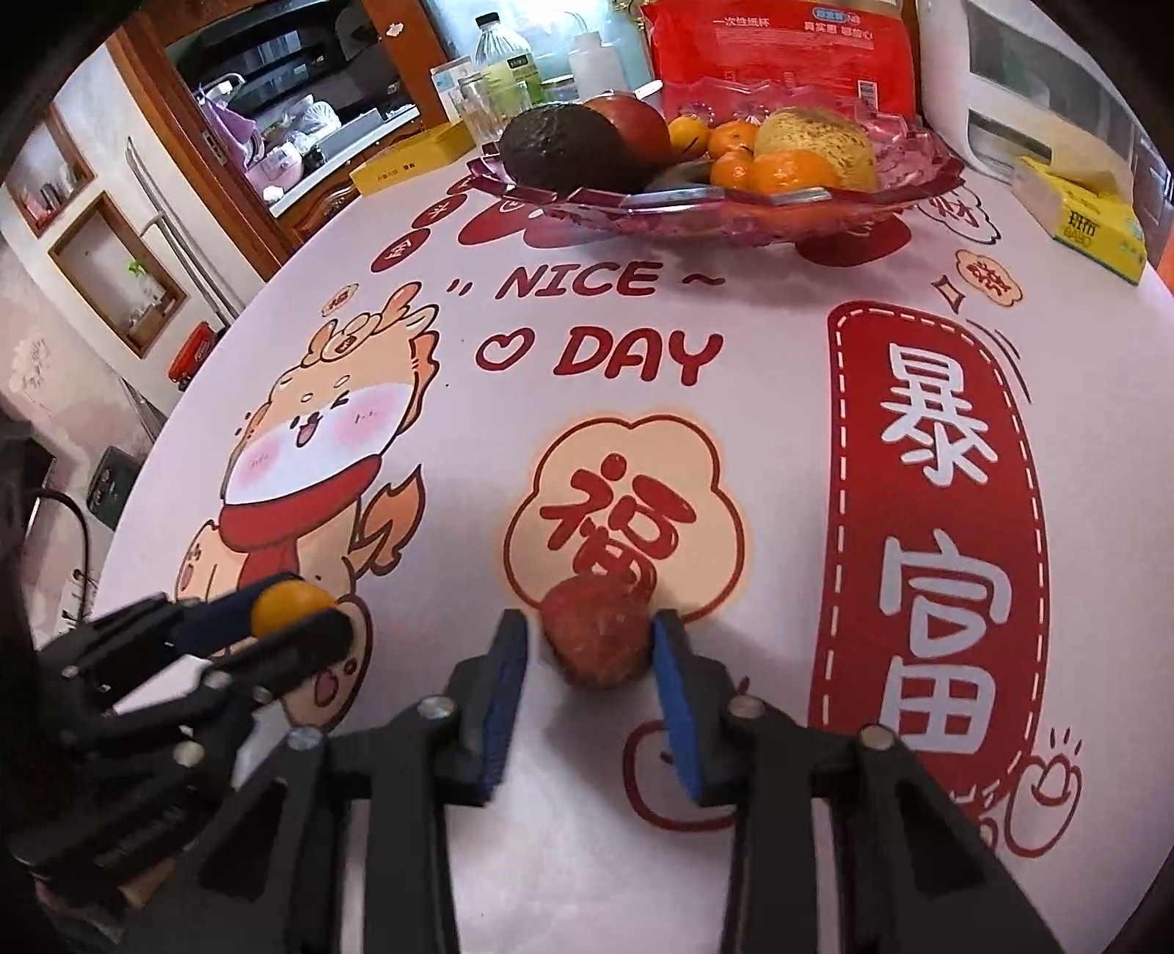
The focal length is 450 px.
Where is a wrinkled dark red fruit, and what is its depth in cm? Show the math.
Pixel: (593, 621)
Opposite edges: (586, 574), (609, 687)
Size in the image = √((609 - 586)² + (687 - 574)²) = 115 px
Physical size ≈ 3.0 cm
Depth = focal length · physical size / size in the image = 450 · 3.0 / 115 = 11.7 cm
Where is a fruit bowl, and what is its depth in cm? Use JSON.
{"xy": [715, 216], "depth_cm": 12.6}
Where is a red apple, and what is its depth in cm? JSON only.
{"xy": [637, 120], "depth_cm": 18.0}
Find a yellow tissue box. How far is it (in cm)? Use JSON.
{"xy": [438, 147], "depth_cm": 41.1}
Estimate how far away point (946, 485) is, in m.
0.12
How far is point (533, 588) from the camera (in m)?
0.14
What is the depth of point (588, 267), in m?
0.22
